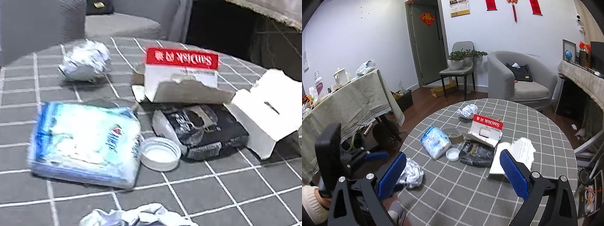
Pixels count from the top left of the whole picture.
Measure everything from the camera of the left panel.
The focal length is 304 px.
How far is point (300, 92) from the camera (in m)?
0.250
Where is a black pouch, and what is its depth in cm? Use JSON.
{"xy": [205, 129], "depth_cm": 23.9}
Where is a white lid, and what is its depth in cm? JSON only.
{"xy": [161, 153], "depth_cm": 23.0}
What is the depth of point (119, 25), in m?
1.172
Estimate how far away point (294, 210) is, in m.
0.206
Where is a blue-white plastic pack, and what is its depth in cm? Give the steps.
Pixel: (86, 144)
Edges: (31, 134), (141, 150)
Apparent size = √((141 − 31)² + (150 − 134)²) = 111 px
True size ≈ 7.7 cm
Depth = focal length × true size / apparent size = 304 × 7.7 / 111 = 21.1 cm
